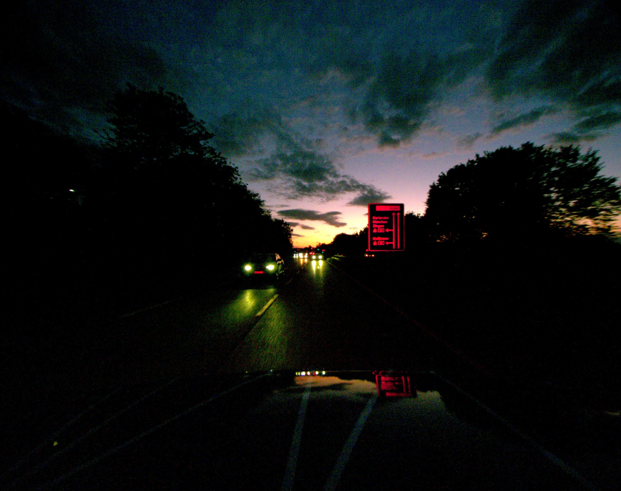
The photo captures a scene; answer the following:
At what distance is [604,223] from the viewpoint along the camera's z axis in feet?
55.1

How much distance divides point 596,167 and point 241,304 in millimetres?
28455

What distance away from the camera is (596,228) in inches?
754

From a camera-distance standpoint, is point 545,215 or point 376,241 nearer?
point 376,241

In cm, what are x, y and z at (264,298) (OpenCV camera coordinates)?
(-174, 201, 871)

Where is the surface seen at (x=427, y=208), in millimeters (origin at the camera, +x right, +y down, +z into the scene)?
(17344, -5504, 34467)

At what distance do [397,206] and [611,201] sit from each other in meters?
16.1

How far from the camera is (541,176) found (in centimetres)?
2123

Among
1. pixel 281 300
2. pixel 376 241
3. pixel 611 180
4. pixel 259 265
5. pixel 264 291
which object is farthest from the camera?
pixel 611 180

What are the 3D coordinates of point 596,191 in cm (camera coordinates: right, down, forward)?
(2219, -412, 1785)

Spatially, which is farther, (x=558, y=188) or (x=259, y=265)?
(x=558, y=188)

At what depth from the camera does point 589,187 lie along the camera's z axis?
1825 centimetres

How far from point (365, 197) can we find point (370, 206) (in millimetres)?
713

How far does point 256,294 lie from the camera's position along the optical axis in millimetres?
9603

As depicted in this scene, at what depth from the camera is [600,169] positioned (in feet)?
53.9

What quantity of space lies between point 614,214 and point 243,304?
27595mm

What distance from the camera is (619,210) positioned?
1684cm

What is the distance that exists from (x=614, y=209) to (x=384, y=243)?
59.6 feet

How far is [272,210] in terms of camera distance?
52.3 m

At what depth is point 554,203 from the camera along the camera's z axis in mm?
18867

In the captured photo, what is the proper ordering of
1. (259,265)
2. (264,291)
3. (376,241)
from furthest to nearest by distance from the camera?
(376,241) > (259,265) > (264,291)

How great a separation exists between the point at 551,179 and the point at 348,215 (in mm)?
16830

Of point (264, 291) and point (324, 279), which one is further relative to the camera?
point (324, 279)
